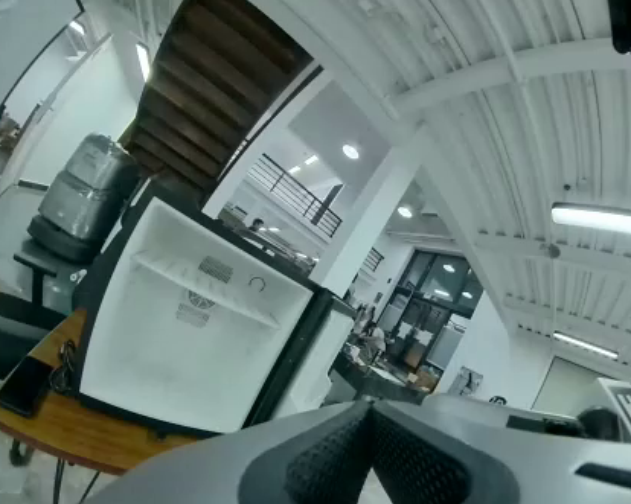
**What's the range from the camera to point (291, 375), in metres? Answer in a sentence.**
I'd say 0.49 meters.

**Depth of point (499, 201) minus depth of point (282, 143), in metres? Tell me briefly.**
Something like -1.61 meters.

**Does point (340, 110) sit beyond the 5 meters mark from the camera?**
no

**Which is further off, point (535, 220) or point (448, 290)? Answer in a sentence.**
That would be point (448, 290).

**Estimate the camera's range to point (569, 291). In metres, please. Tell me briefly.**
Estimated at 1.95 meters.

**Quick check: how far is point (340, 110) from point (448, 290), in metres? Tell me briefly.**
About 4.23 meters.

